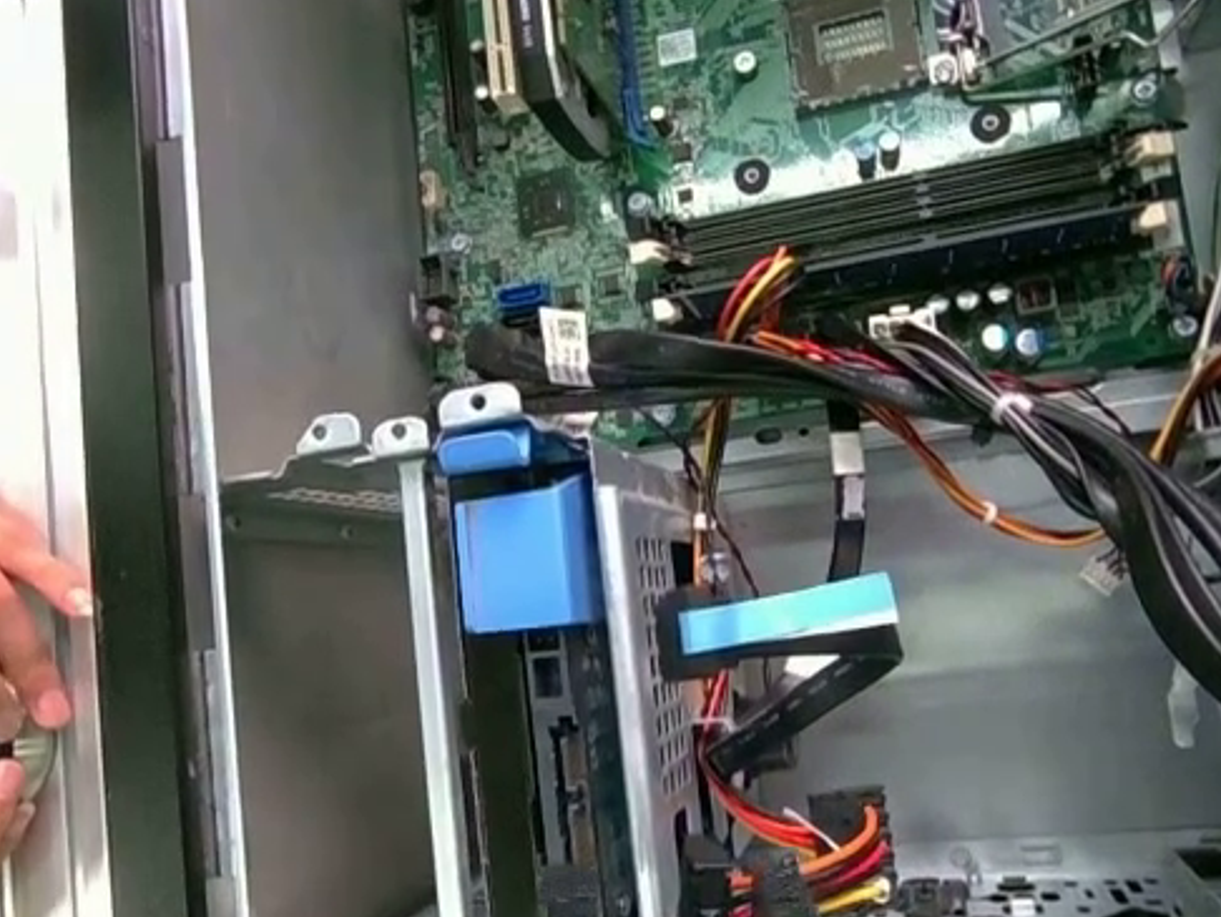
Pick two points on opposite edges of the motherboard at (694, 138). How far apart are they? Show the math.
Real span ≈ 24.4 cm
Endpoints: (419, 144), (1170, 130)
Span in the image = √((1170 - 419)² + (144 - 130)²) = 751 px
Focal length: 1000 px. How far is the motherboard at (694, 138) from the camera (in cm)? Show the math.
Depth = focal length · real span / span in the image = 1000 · 24.4 / 751 = 32.5 cm
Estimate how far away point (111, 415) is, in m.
0.201
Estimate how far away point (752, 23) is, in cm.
33.0
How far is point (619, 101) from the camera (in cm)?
32.3
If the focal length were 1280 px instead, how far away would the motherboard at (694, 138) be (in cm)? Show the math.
Depth = focal length · real span / span in the image = 1280 · 24.4 / 751 = 41.6 cm
